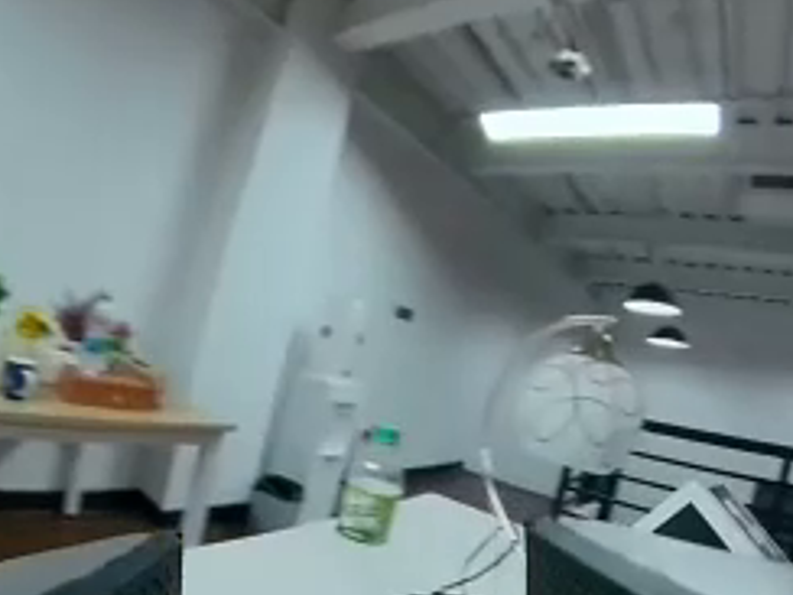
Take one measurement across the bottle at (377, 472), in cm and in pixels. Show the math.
Physical size ≈ 12.8 cm
Edge pixels: (358, 542), (389, 429)
Size in pixels = √((389 − 358)² + (542 − 429)²) = 117 px
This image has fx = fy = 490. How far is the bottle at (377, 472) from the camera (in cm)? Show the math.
Depth = focal length × physical size / size in pixels = 490 × 12.8 / 117 = 53.6 cm
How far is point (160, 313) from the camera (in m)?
2.334
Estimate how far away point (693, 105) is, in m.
1.942
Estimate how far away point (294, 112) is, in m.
2.492
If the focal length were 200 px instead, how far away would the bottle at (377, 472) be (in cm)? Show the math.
Depth = focal length × physical size / size in pixels = 200 × 12.8 / 117 = 21.9 cm
